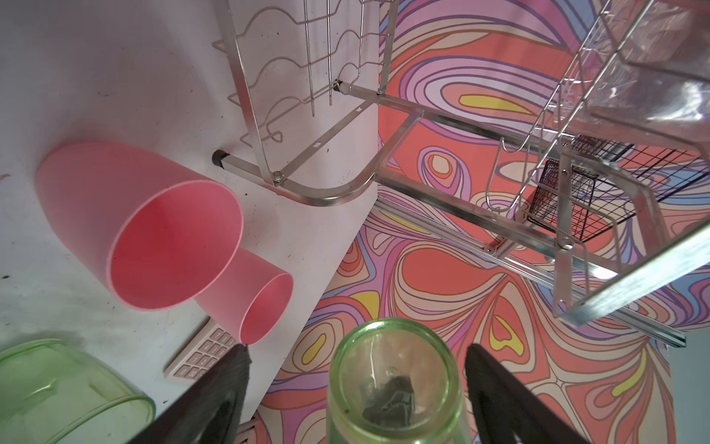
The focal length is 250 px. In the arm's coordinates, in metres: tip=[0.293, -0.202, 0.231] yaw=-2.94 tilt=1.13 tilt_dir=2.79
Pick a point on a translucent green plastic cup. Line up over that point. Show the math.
Translucent green plastic cup: pixel (67, 401)
Where the gripper would land: (81, 180)
Offset right in the image ≈ -0.095 m
Offset up in the image ≈ -0.081 m
Image right, in the arm's axes = (cos(yaw), sin(yaw)) = (cos(-2.94), sin(-2.94)) = (-0.980, -0.200)
Image up, in the arm's axes = (-sin(yaw), cos(yaw)) = (0.200, -0.980)
Move = offset right × image right + offset up × image up = -0.095 × (-0.980, -0.200) + (-0.081) × (0.200, -0.980) = (0.077, 0.098) m
Target = tip + move = (0.293, -0.202) + (0.077, 0.098) = (0.370, -0.104) m
Length of the move = √(0.077² + 0.098²) = 0.125 m
Lined up to begin with (within 0.02 m)? 0.125 ≥ 0.02, so no
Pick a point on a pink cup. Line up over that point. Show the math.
Pink cup: pixel (245, 301)
Where the gripper would land: (81, 180)
Offset right in the image ≈ 0.005 m
Offset up in the image ≈ -0.130 m
Image right, in the arm's axes = (cos(yaw), sin(yaw)) = (cos(-2.94), sin(-2.94)) = (-0.980, -0.200)
Image up, in the arm's axes = (-sin(yaw), cos(yaw)) = (0.200, -0.980)
Move = offset right × image right + offset up × image up = 0.005 × (-0.980, -0.200) + (-0.130) × (0.200, -0.980) = (-0.031, 0.126) m
Target = tip + move = (0.293, -0.202) + (-0.031, 0.126) = (0.262, -0.076) m
Length of the move = √((-0.031)² + 0.126²) = 0.130 m
Lined up to begin with (within 0.02 m)? 0.130 ≥ 0.02, so no
